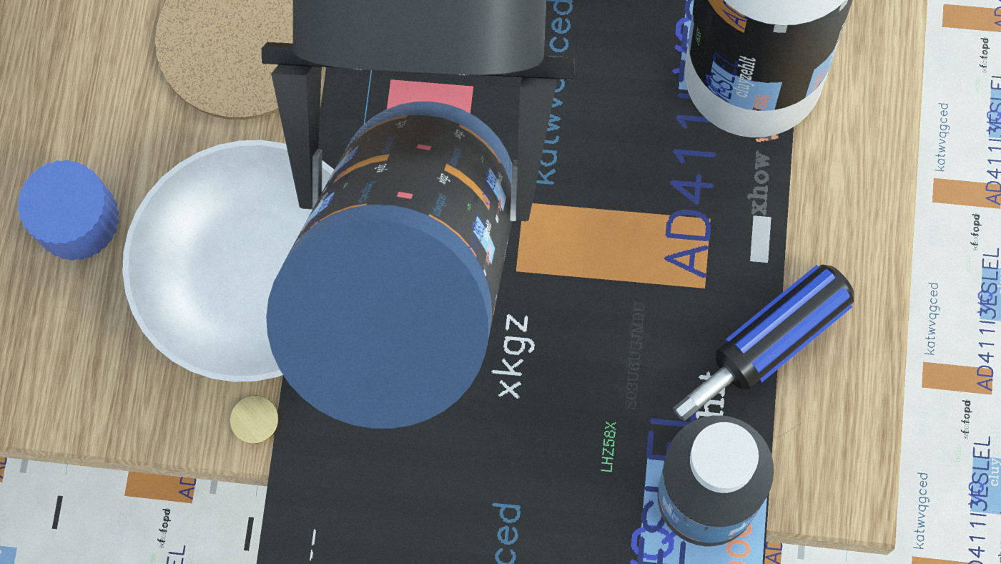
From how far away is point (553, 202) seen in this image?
975 millimetres

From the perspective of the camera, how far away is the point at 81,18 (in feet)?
3.338

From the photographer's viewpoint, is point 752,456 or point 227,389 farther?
point 227,389

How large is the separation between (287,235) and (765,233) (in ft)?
0.839

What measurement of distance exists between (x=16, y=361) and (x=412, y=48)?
0.460 meters

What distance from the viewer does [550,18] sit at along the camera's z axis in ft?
3.292

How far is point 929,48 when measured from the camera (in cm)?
192.4

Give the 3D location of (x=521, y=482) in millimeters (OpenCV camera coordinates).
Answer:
(11, 104, 935)

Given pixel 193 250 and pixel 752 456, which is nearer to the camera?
pixel 752 456

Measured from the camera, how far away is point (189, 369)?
36.48 inches

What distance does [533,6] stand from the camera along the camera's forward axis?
0.592 m

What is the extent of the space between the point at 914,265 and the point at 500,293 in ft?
3.262

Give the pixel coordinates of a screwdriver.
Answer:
[775, 334]

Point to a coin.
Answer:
(254, 419)

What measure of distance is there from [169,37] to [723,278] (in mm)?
335

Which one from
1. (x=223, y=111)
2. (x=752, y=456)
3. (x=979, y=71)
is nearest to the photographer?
(x=752, y=456)

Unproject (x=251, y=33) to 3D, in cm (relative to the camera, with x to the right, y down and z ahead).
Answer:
(-13.9, -13.8, 100.6)

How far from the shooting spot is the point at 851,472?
0.930 m

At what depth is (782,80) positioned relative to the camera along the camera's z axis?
901 millimetres
